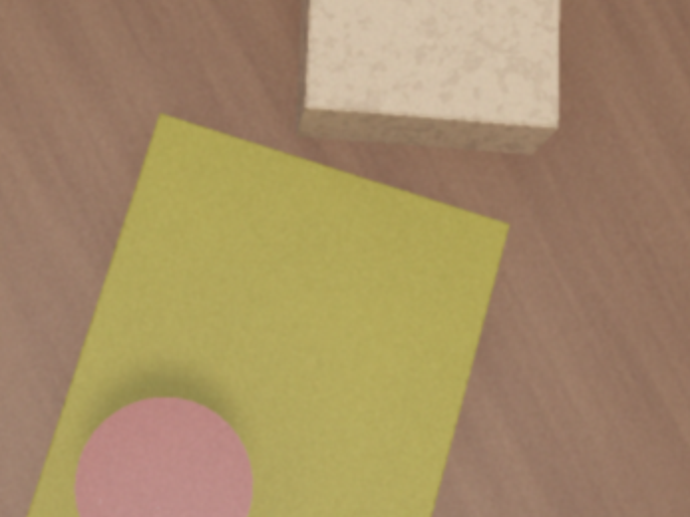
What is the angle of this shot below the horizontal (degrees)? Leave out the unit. 75
